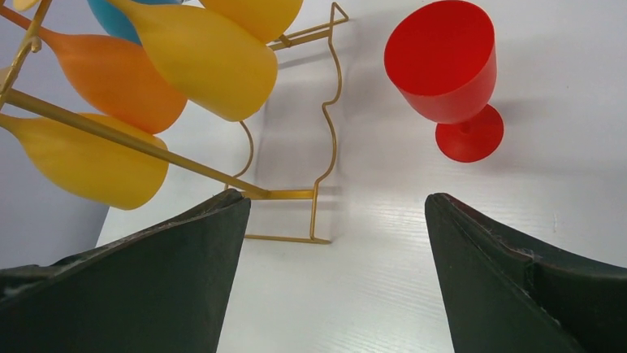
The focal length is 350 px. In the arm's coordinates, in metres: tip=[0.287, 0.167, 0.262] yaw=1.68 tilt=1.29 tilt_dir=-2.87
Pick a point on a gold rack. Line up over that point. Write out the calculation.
Gold rack: at (97, 129)
Where the gripper would land: (460, 255)
Error right in the image ≈ -0.210 m
Error up in the image ≈ 0.077 m
Image right, in the arm's axes = (cos(yaw), sin(yaw)) = (cos(1.68), sin(1.68)) = (-0.109, 0.994)
Image up, in the arm's axes = (-sin(yaw), cos(yaw)) = (-0.994, -0.109)
Move = error right × image right + error up × image up = -0.210 × (-0.109, 0.994) + 0.077 × (-0.994, -0.109) = (-0.054, -0.217) m
Target = tip + move = (0.287, 0.167) + (-0.054, -0.217) = (0.233, -0.050) m
Length of the move = √((-0.054)² + (-0.217)²) = 0.224 m
Lined up to begin with (within 0.02 m)? 0.224 ≥ 0.02, so no
